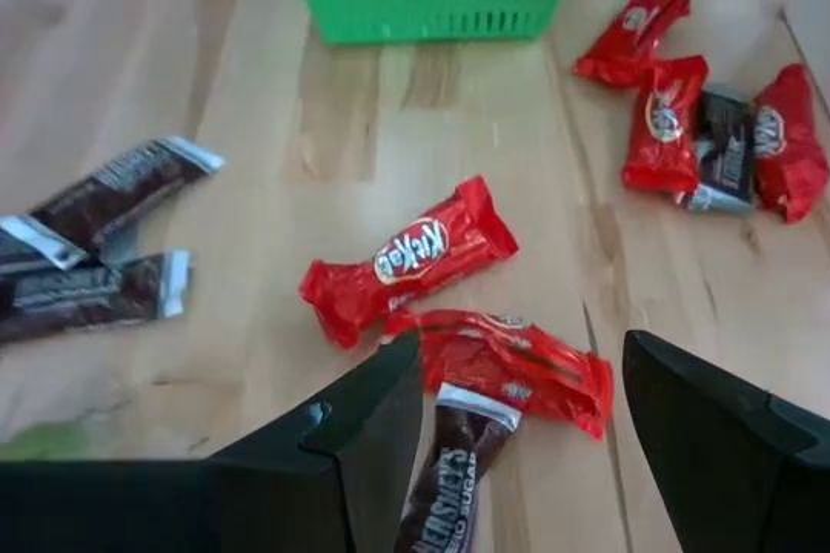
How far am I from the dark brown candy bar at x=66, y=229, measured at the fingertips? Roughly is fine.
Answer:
Approximately 8 in
